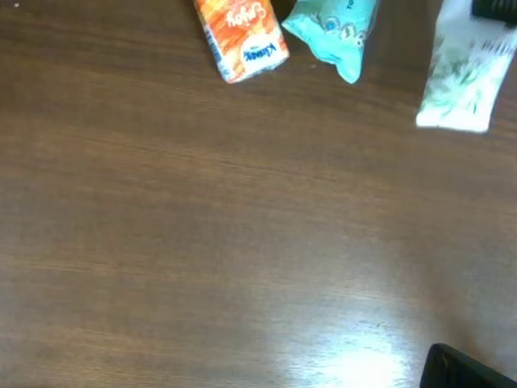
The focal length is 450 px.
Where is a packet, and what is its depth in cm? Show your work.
Position in the image: (234, 7)
Endpoints: (206, 38), (273, 13)
Span in pixels = sqrt((273 - 206)^2 + (38 - 13)^2) = 72 px
Physical span ≈ 5.5 cm
Distance from the camera = focal length * physical span / span in pixels = 450 * 5.5 / 72 = 34.4 cm
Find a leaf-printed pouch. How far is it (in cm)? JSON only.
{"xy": [476, 43], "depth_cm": 33.8}
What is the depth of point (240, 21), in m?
0.343
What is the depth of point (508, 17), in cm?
31.5
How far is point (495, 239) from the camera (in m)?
0.434
